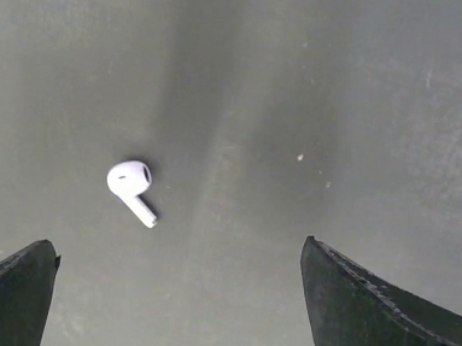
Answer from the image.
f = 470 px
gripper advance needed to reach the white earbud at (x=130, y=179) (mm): 52
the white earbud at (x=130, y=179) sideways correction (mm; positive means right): -22
